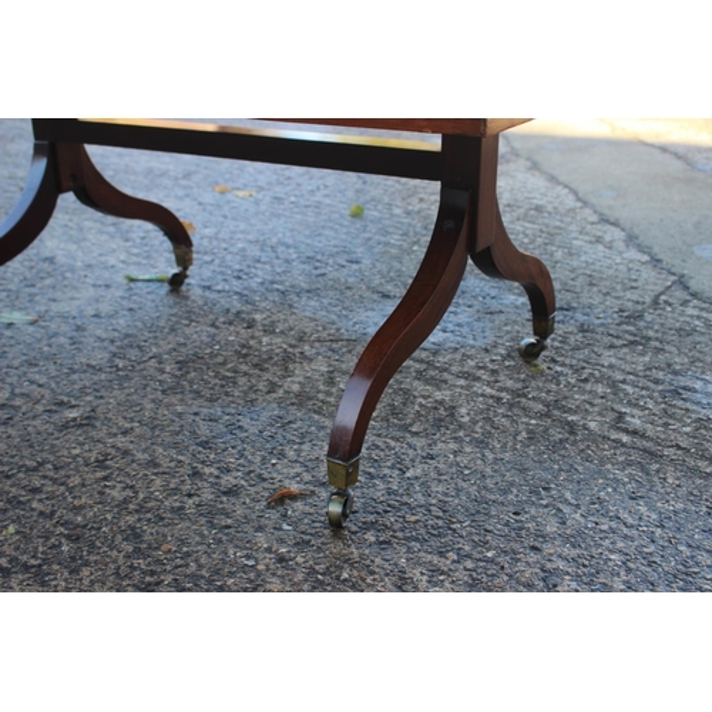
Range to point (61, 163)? 1964 mm
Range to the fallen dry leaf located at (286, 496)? 1608 mm
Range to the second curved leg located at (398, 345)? 1559 mm
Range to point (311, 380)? 1887 mm
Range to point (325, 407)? 1811 mm
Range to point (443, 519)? 1564 mm
